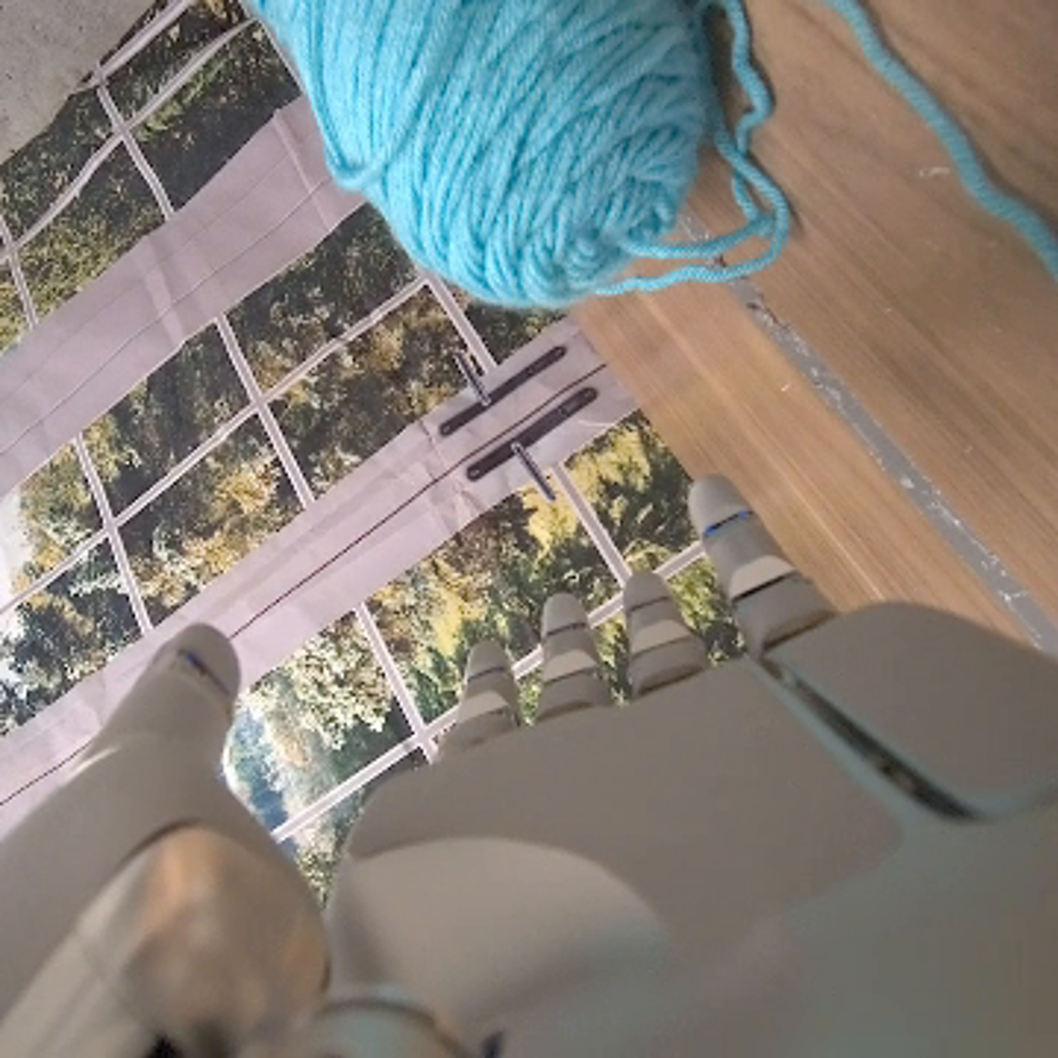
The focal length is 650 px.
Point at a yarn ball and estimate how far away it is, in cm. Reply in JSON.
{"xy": [512, 113], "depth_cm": 17.3}
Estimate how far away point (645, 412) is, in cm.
52.4
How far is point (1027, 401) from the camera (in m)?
0.163
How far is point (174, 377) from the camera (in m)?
0.680
